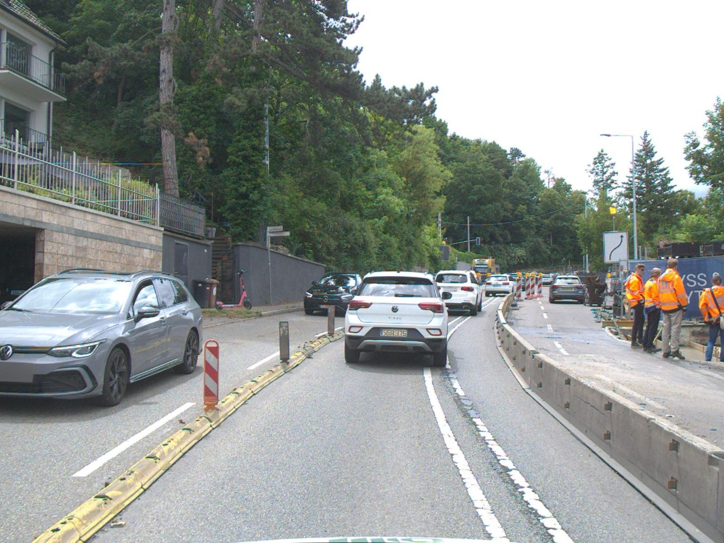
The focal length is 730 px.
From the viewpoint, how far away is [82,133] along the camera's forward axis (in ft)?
128

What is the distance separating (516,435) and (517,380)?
12.9 ft

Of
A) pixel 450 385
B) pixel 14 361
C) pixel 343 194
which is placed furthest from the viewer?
pixel 343 194

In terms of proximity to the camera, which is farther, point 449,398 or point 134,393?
point 449,398

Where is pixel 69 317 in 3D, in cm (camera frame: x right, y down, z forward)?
(-341, 51, 847)

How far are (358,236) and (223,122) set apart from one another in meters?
9.53

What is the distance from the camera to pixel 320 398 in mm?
9035

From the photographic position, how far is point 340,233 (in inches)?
1567

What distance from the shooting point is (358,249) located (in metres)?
41.5

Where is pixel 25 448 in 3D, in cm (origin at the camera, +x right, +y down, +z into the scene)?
(-283, 142, 610)

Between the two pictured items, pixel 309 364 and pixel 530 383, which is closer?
pixel 530 383

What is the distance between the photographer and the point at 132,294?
32.7 ft

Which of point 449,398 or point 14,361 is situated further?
point 449,398

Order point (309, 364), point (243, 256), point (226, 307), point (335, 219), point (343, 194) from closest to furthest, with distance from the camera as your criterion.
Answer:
1. point (309, 364)
2. point (226, 307)
3. point (243, 256)
4. point (335, 219)
5. point (343, 194)

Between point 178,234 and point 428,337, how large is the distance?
46.9 ft

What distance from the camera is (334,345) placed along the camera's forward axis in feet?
51.4

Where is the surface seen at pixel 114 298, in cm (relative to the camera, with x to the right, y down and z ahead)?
(-356, 37, 1046)

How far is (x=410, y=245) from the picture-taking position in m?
64.7

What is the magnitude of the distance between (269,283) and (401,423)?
822 inches

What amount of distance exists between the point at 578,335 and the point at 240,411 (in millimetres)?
13526

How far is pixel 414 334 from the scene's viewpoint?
1134 cm

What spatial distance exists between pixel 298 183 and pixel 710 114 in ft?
57.4

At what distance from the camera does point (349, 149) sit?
40.2 meters
